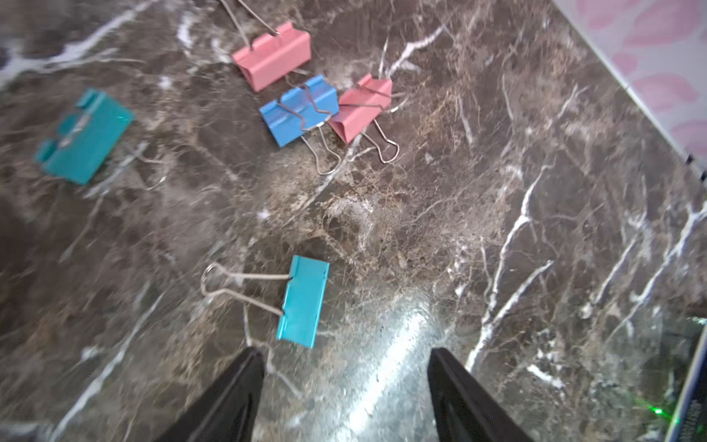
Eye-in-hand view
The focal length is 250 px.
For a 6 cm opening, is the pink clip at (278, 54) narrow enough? Yes
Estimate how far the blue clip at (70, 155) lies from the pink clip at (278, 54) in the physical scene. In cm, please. Best guess: 14 cm.
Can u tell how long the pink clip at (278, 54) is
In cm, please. About 6 cm.
